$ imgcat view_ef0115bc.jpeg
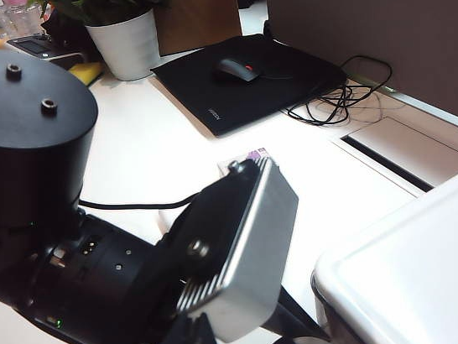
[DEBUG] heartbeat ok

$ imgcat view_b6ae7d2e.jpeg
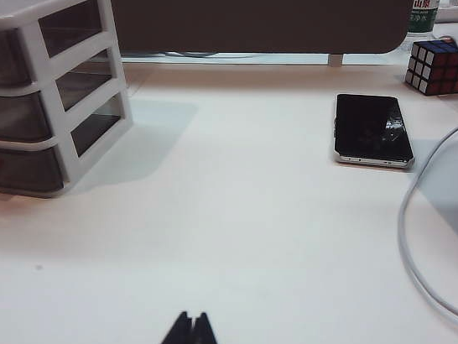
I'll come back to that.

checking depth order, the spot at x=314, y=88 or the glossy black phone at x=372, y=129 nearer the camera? the glossy black phone at x=372, y=129
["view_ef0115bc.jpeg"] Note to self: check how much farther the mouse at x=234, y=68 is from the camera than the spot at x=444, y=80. about 8.4 inches
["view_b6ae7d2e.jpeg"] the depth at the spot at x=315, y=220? about 12.8 inches
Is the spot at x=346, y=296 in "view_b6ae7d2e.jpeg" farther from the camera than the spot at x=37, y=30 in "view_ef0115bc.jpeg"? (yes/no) no
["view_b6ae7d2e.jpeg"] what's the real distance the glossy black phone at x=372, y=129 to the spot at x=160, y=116 about 10.3 inches
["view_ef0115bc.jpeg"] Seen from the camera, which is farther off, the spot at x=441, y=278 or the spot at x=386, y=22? the spot at x=386, y=22
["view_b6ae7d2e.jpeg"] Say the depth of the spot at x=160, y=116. about 19.7 inches
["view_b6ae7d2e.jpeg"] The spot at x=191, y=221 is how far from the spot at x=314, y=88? about 13.1 inches
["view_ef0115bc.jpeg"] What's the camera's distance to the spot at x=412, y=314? about 7.4 inches
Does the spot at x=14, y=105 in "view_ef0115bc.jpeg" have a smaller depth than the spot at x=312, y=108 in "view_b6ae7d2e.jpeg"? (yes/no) yes
